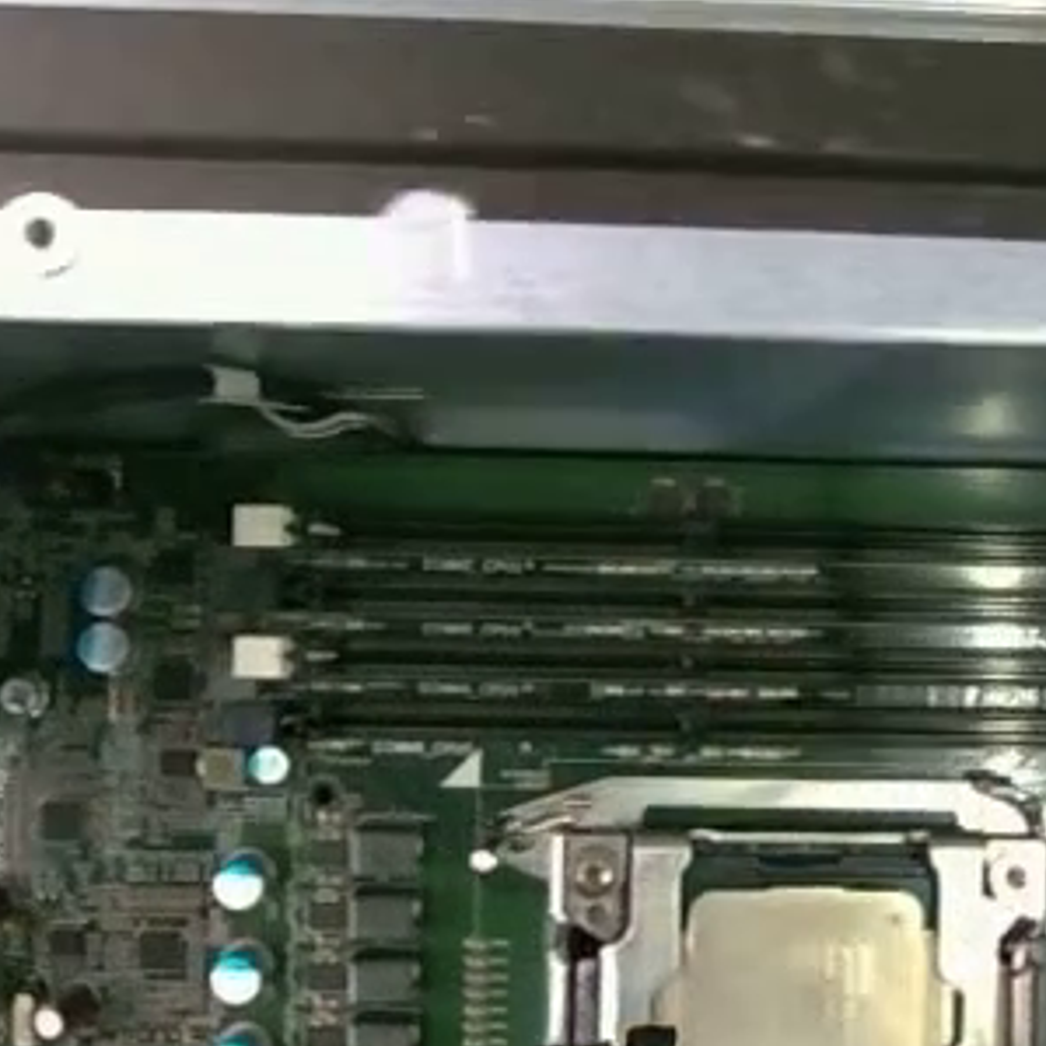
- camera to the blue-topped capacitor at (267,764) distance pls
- 22.1 cm
